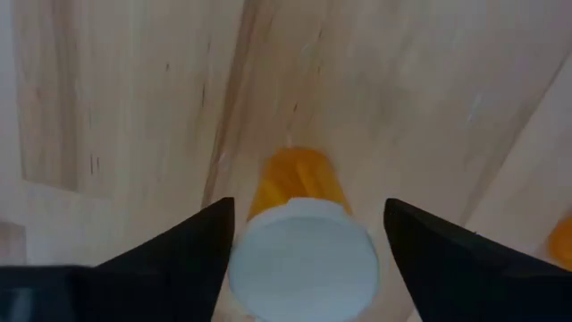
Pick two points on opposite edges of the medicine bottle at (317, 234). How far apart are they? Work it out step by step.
True span ≈ 3.5 cm
Endpoints: (242, 234), (368, 234)
Span in the image = 368 - 242 = 126 px
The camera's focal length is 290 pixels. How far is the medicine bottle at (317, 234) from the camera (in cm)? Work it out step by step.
Depth = focal length * true span / span in the image = 290 * 3.5 / 126 = 8.1 cm
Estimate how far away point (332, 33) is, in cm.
12.2
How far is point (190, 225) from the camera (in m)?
0.080
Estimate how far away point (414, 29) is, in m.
0.121
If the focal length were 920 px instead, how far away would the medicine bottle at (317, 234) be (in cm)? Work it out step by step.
Depth = focal length * true span / span in the image = 920 * 3.5 / 126 = 25.6 cm
